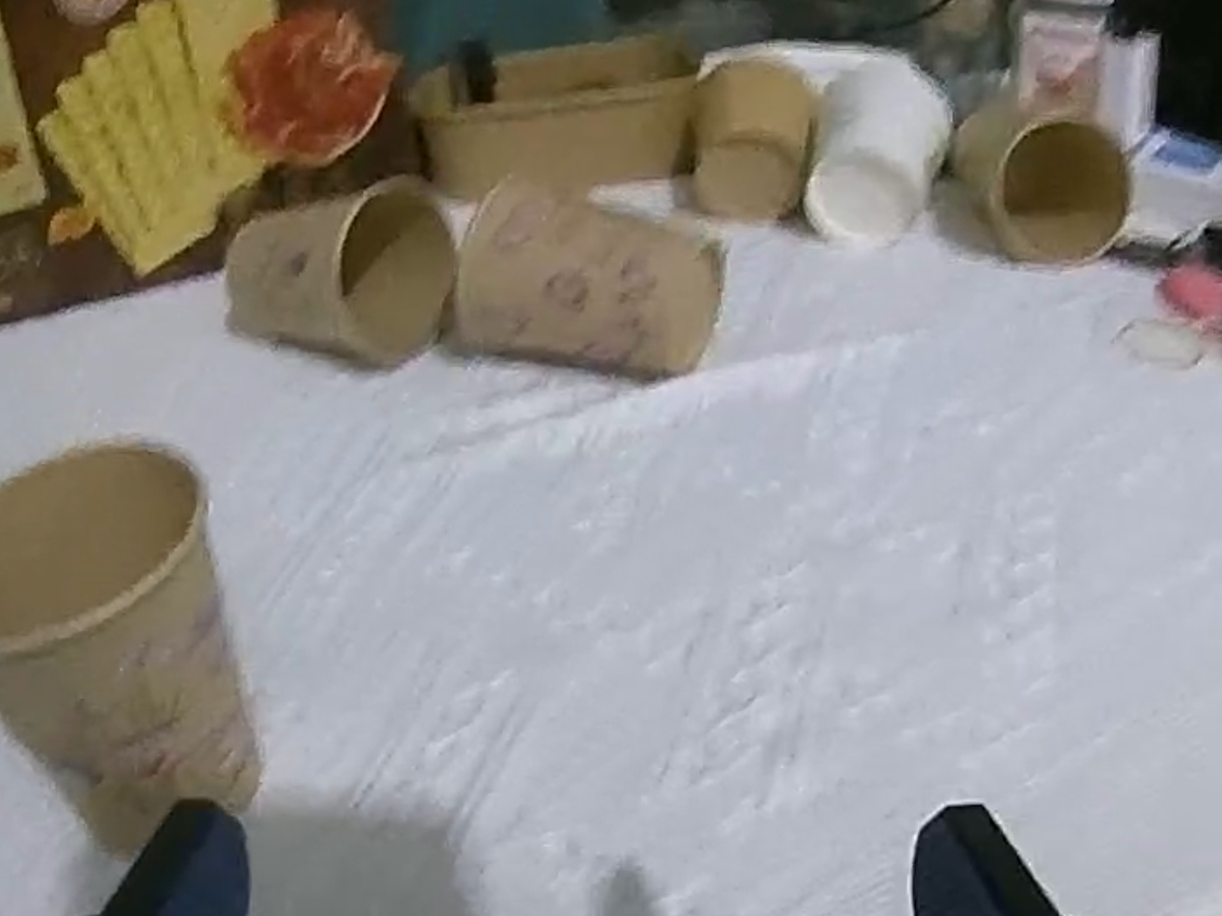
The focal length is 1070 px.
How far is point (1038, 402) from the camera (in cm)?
36.7
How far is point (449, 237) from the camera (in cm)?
44.7
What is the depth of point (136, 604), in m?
0.202
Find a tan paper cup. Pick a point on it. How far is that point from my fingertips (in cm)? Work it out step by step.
Where the fingertips would meet: pixel (580, 821), depth ≈ 12.9 cm
Tan paper cup: pixel (562, 277), depth ≈ 38.1 cm
Ahead = object depth - fingertip depth = 38.1 - 12.9 = 25.2 cm
Right of the fingertips ≈ -0.4 cm
Down from the fingertips ≈ -12.8 cm
Total distance = sqrt(ahead^2 + right^2 + down^2) = sqrt(25.2^2 + (-0.4)^2 + (-12.8)^2) = 28.3 cm
